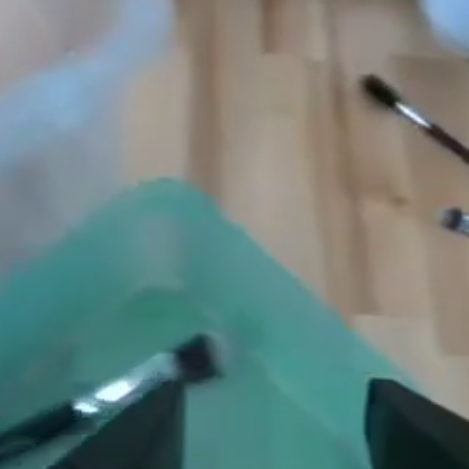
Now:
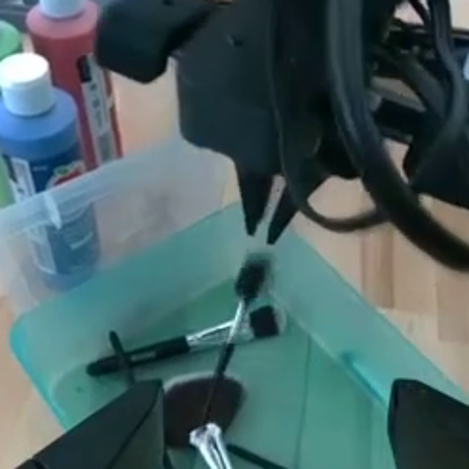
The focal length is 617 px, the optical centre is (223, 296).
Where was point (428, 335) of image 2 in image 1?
[425, 349]
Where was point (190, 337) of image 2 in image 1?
[83, 398]
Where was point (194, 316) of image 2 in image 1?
[89, 360]
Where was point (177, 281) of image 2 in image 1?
[56, 315]
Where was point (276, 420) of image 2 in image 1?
out of view
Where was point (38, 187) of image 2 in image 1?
out of view
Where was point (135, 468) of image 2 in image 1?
on the gripper
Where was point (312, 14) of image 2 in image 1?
moved
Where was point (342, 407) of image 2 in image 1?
out of view
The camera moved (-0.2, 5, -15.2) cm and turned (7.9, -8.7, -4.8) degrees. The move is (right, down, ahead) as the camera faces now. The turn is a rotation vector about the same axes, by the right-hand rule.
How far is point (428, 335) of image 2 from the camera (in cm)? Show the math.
In image 1: (425, 349)
Lens distortion: small
Corrected for the turn = (425, 349) rotated by (-7.9, 8.7, 4.8) degrees = (532, 465)
Parallax in y = 465 - 335 = 130 px
Pixels from centre = 465 - 296 = 169 px
Depth = (focal length * move down - pixels from centre * move ahead) / parallax = (617 * 5 - 169 * (-15.2)) / 130 = (3085 - (-2568.8)) / 130 = 5653.8 / 130 = 43.5 cm
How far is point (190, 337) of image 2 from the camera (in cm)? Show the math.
In image 1: (83, 398)
Lens distortion: small
Corrected for the turn = (83, 398) rotated by (-7.9, 8.7, 4.8) degrees = (165, 476)
Parallax in y = 476 - 337 = 139 px
Pixels from centre = 476 - 296 = 180 px
Depth = (focal length * move down - pixels from centre * move ahead) / parallax = (617 * 5 - 180 * (-15.2)) / 139 = (3085 - (-2736)) / 139 = 5821 / 139 = 41.9 cm
